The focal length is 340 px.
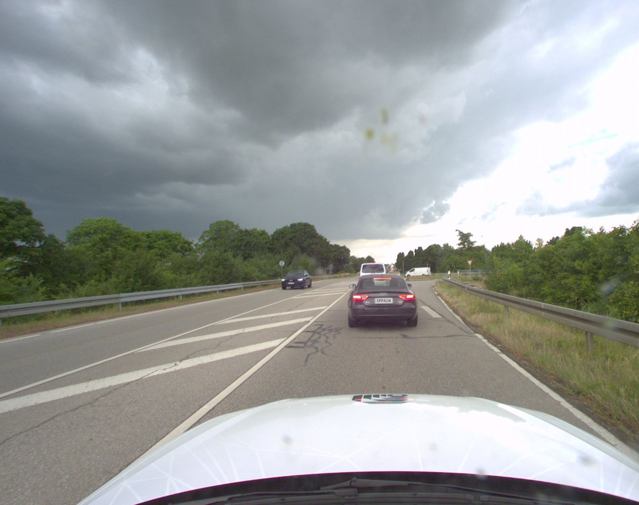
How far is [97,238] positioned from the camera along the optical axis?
4473 centimetres

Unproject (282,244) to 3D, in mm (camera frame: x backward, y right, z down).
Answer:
(-75319, -7312, -1678)

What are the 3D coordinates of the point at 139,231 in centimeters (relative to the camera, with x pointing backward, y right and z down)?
(-5906, -2761, -312)

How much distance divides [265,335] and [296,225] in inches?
2749

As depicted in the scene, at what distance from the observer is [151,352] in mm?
6986

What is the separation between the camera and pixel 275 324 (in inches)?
383

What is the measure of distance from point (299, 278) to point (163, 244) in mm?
36008

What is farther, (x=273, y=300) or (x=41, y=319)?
(x=273, y=300)

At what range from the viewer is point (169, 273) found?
21.2 m

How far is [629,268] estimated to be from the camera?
17.0 metres

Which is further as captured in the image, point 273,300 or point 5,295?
point 273,300

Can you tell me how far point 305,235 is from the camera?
73157 millimetres

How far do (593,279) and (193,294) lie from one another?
84.8ft

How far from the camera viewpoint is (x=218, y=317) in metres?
11.8

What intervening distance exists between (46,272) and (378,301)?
38744mm

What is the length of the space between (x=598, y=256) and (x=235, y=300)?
23068 millimetres

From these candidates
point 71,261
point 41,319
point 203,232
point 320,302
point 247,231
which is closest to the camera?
point 41,319

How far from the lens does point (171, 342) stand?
7.90 m

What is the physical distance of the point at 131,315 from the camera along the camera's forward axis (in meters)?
13.4

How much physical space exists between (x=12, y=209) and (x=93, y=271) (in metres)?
9.13

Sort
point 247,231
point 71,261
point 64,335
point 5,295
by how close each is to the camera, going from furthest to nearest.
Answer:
point 247,231 → point 71,261 → point 5,295 → point 64,335

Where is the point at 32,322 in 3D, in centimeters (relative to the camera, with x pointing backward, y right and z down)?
(-1159, -836, 208)

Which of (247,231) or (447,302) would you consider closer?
(447,302)
